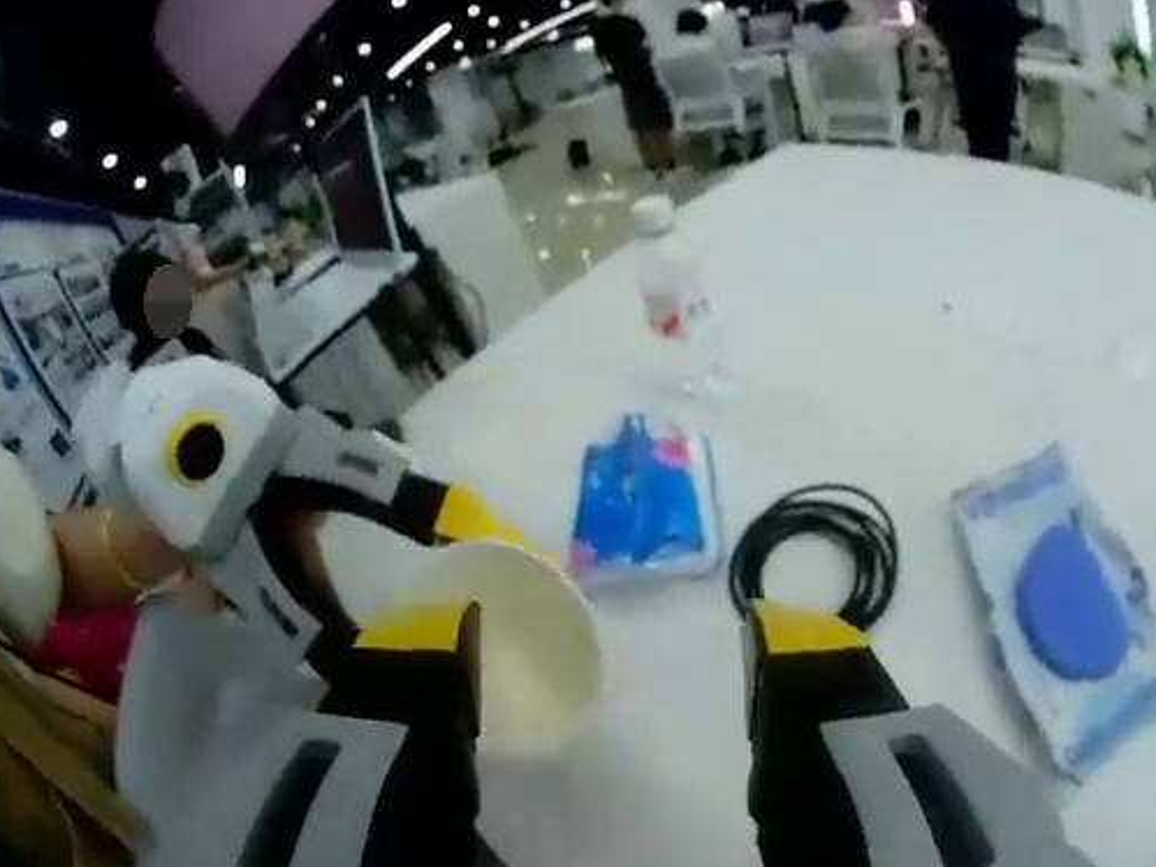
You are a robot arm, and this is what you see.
Prompt: Would the blue tissue pack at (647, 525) turn out narrow enough for fingers spreading to 2 inches?
Options: Yes | No
Response: No

Prompt: Does the paper cup lie farther from the camera than the blue tissue pack, or closer to it?
Options: farther | closer
Response: closer

